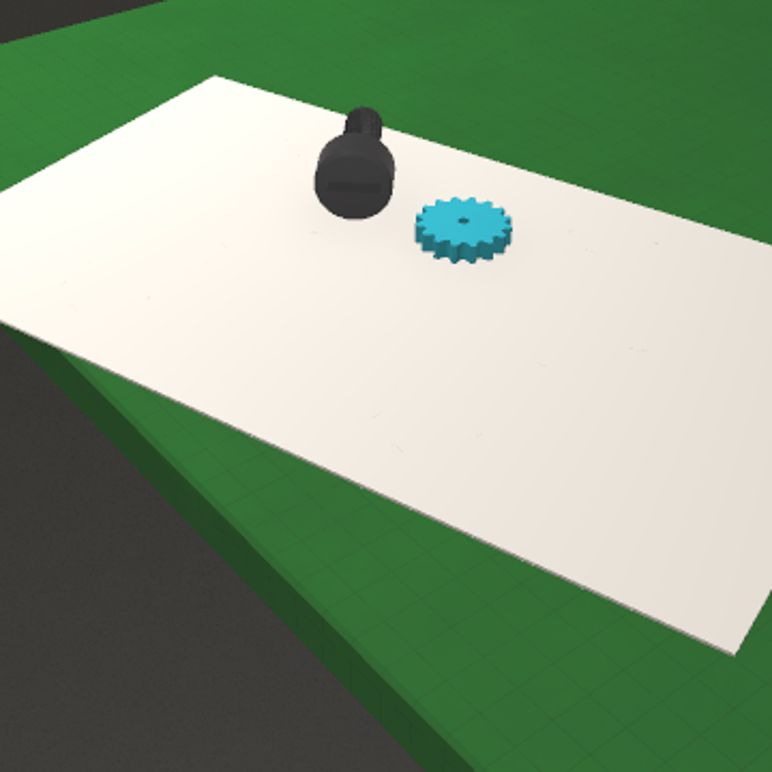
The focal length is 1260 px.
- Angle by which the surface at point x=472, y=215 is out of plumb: 89 degrees
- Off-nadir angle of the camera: 52 degrees
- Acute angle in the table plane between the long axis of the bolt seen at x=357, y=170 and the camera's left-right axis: 86 degrees
